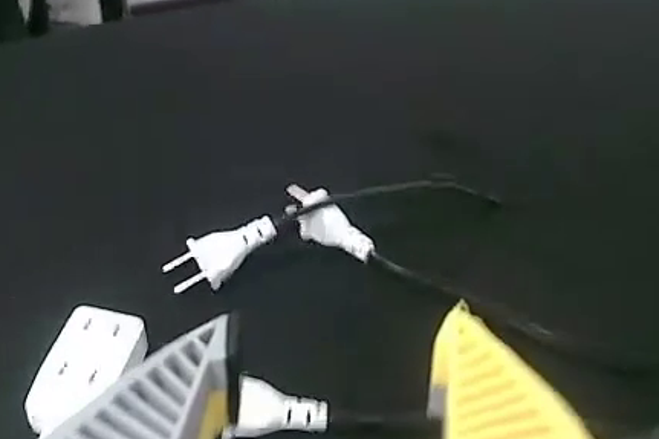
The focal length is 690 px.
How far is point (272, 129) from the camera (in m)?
0.378
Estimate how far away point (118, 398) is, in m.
0.104
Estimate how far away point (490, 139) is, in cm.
38.0
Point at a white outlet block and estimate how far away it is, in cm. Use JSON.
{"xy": [98, 343], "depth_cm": 26.2}
